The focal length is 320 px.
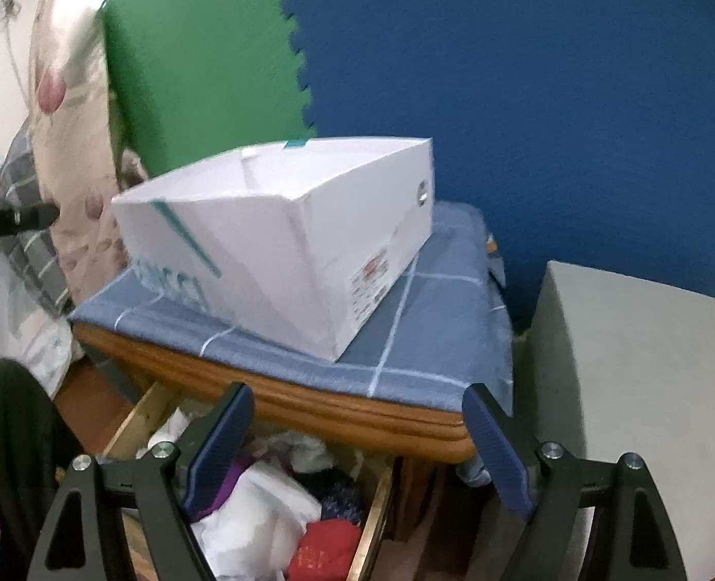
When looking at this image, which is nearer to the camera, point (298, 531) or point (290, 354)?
point (290, 354)

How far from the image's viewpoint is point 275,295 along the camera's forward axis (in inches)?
7.51

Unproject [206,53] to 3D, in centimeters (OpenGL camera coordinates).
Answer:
(-32.5, 51.5, -47.4)

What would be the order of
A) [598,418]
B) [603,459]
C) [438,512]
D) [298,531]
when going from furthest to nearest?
1. [438,512]
2. [298,531]
3. [598,418]
4. [603,459]

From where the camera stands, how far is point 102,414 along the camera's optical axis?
692mm

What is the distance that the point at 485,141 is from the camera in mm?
421

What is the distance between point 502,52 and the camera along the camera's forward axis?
0.324 meters

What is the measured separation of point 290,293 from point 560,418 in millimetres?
247

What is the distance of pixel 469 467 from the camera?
228 mm

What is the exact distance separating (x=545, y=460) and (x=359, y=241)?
0.554 ft

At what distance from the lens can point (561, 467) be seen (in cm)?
6.0

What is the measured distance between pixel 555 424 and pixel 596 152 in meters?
0.405

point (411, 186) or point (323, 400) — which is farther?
point (411, 186)

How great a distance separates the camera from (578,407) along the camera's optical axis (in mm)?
186

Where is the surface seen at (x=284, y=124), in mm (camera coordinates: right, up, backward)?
(-140, 320, -534)

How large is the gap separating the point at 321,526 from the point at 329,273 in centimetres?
26.0

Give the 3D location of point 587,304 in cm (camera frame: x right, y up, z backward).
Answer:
(25.2, -1.4, -27.7)

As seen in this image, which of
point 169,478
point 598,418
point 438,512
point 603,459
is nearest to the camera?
point 169,478

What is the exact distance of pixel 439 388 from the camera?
17.5 centimetres

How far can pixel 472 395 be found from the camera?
104 millimetres

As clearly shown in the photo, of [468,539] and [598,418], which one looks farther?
[468,539]

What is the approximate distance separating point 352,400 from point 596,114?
0.509m

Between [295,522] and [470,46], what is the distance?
2.149 ft
